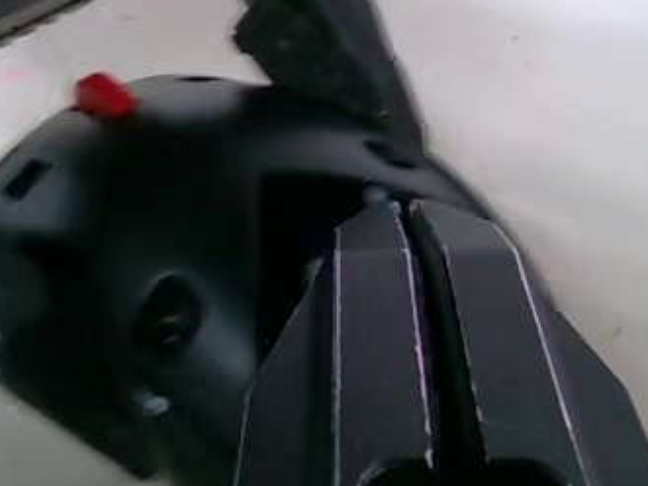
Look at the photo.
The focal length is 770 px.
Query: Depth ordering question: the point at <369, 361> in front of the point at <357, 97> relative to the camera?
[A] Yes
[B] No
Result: A
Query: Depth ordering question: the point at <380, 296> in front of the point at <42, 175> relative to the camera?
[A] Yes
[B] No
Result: A
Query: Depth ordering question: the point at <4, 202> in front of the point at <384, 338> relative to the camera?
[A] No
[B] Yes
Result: A
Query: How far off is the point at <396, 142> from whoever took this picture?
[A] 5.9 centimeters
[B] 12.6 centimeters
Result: B
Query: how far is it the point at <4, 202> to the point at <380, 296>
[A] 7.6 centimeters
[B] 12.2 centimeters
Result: A
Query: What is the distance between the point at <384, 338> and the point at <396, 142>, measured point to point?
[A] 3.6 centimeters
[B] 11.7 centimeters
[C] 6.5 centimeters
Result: C
